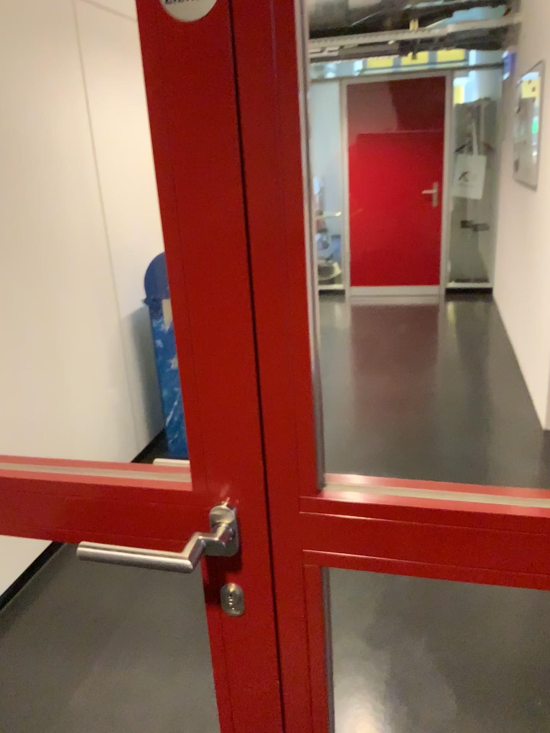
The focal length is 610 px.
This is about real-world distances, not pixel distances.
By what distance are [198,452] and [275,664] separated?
30 cm

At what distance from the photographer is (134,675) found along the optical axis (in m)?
1.87

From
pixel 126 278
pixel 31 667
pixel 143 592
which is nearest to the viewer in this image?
pixel 31 667

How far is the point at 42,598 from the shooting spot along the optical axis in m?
2.22

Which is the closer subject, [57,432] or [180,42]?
[180,42]

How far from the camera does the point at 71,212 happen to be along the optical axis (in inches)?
100.0

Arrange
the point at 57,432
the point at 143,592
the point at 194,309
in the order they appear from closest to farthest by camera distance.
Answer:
the point at 194,309
the point at 143,592
the point at 57,432

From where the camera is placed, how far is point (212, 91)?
571 mm

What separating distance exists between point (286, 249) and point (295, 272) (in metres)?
0.02

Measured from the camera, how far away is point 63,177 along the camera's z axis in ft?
8.11

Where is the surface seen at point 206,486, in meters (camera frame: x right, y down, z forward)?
(-0.08, 0.14, 0.72)

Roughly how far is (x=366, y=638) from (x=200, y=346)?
63.1 inches

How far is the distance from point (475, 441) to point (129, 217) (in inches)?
83.1

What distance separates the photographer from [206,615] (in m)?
0.80

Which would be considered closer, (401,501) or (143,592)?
(401,501)

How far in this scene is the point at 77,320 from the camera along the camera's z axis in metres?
2.60

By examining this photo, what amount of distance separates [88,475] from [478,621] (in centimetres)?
168

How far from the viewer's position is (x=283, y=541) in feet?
2.35

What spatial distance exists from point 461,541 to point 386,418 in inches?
36.2

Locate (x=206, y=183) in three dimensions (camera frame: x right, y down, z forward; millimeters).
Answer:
(-68, -176, 599)

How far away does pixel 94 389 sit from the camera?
9.02 ft

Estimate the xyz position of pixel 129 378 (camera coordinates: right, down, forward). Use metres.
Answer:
(-0.74, 0.07, 3.08)

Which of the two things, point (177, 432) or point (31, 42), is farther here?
point (177, 432)
